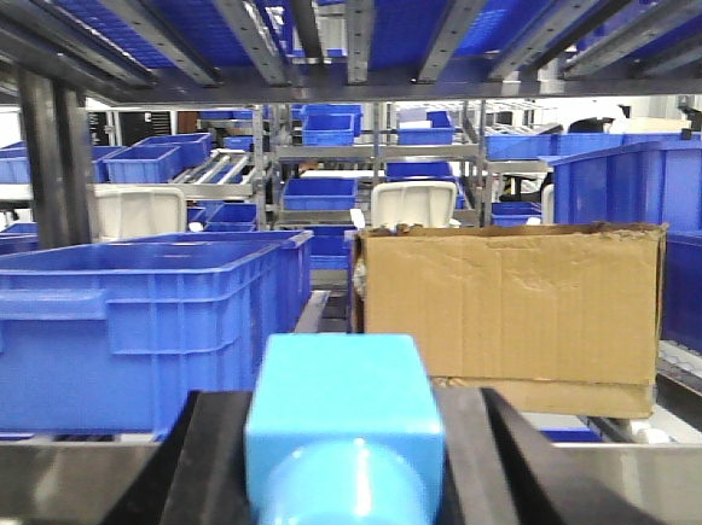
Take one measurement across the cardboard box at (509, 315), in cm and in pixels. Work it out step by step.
Real size ≈ 28.8 cm
Edge pixels: (361, 307), (659, 324)
Apparent size = √((659 − 361)² + (324 − 307)²) = 298 px
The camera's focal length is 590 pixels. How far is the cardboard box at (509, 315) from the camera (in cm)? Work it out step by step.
Depth = focal length × real size ÷ apparent size = 590 × 28.8 ÷ 298 = 57.0 cm
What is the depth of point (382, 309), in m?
0.613
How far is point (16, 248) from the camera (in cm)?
113.3
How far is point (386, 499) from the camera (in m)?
0.080
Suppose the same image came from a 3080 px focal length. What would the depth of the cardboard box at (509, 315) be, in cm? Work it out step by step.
Depth = focal length × real size ÷ apparent size = 3080 × 28.8 ÷ 298 = 297.7 cm
